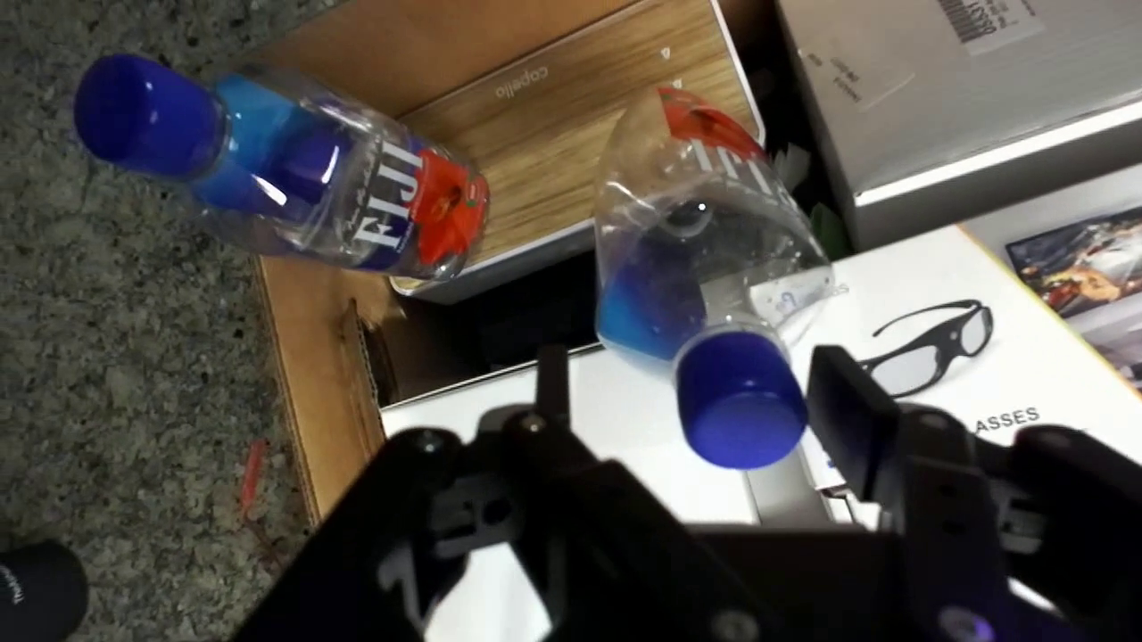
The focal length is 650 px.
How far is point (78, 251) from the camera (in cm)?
46.6
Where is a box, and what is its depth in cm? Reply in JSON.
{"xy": [316, 348], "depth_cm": 27.8}
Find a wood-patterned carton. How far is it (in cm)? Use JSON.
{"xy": [552, 144], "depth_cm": 32.9}
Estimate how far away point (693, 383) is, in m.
0.161
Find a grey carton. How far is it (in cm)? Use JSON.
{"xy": [964, 99], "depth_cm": 24.9}
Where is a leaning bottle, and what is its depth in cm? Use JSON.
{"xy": [695, 242], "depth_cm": 18.9}
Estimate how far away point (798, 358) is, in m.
0.247
